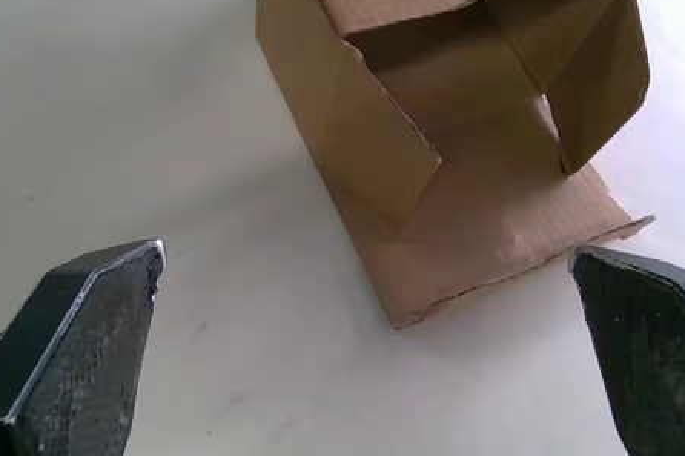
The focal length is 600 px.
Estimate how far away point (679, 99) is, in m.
0.233
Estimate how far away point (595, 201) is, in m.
0.209
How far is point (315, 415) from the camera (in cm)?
16.8
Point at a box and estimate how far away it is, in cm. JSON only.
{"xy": [459, 128], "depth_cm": 21.8}
